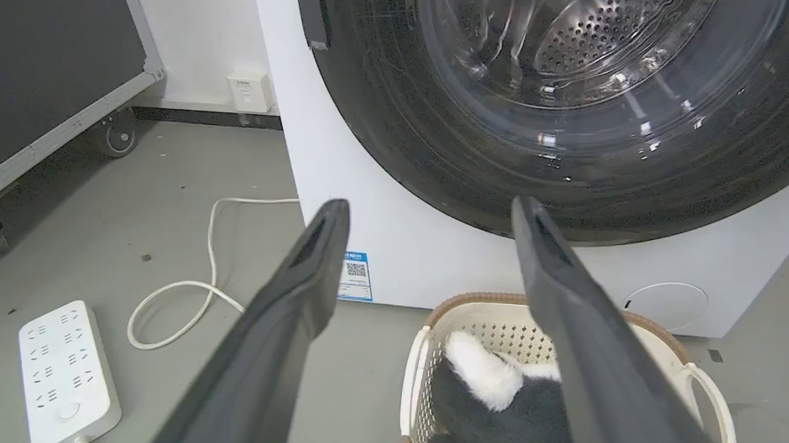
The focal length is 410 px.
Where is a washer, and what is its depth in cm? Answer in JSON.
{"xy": [625, 57], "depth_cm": 40.3}
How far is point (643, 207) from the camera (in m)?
0.410
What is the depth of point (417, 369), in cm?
44.1
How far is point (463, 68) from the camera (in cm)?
41.9
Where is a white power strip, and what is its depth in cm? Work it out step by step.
Pixel: (70, 395)
Edge pixels: (24, 389), (111, 378)
Size in the image = √((111 - 24)² + (389 - 378)²) = 88 px
True size ≈ 11.5 cm
Depth = focal length × true size / size in the image = 410 × 11.5 / 88 = 53.6 cm
